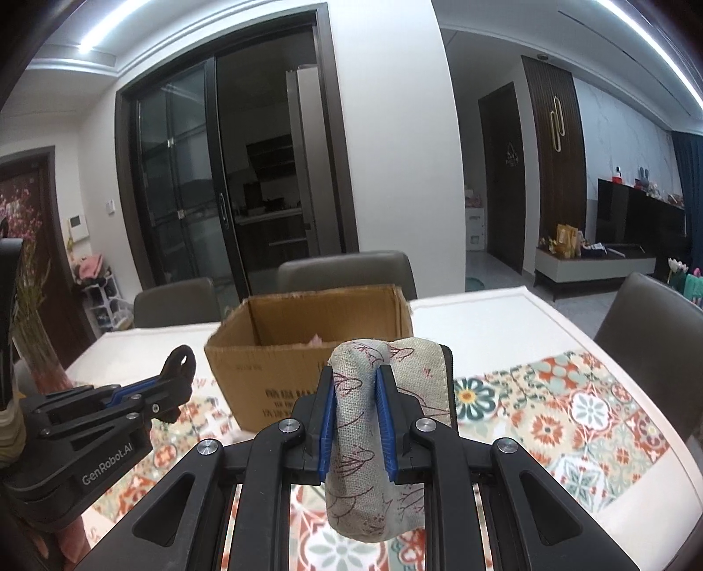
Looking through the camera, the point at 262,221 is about 10.7 ft away.
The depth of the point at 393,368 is 0.4 ft.
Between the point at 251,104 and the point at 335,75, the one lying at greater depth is the point at 251,104.
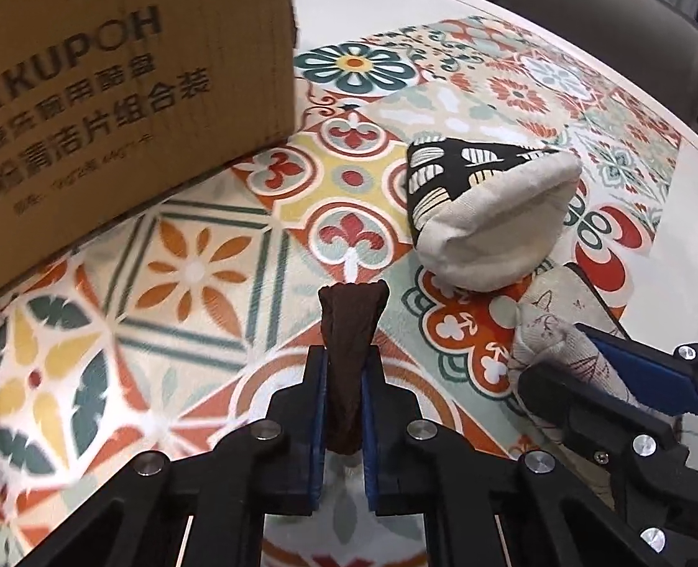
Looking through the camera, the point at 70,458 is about 0.4 ft away.
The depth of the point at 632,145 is 0.8 ft.
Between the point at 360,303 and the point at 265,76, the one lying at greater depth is the point at 265,76.
